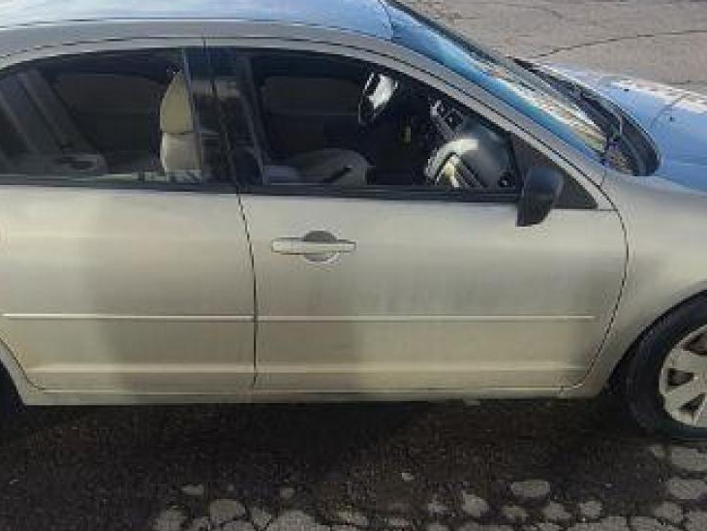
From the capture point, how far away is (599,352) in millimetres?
3065

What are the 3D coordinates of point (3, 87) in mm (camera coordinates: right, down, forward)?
(-1143, -582, 2648)

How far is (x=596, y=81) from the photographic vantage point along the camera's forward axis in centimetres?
419

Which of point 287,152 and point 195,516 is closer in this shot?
point 195,516

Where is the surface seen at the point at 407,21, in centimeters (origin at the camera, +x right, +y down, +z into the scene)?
(19, -92, 324)

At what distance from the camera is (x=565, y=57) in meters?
8.75

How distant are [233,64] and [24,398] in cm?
136

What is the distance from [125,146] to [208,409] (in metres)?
1.06

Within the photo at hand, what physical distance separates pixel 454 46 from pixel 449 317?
105 centimetres

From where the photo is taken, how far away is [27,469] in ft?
9.54

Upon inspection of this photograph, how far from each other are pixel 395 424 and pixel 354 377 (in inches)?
15.9

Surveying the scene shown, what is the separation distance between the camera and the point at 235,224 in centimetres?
262

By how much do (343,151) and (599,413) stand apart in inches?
55.7

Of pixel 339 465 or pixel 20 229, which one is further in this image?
pixel 339 465

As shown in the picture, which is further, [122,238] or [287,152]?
[287,152]

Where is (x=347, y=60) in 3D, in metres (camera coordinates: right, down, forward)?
(-0.03, -0.66, 2.77)

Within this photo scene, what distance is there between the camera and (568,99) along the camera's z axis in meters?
3.42

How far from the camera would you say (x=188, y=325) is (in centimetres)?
276

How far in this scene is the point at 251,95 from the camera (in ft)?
9.16

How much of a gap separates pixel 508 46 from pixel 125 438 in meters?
7.14

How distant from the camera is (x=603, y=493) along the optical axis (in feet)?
10.1
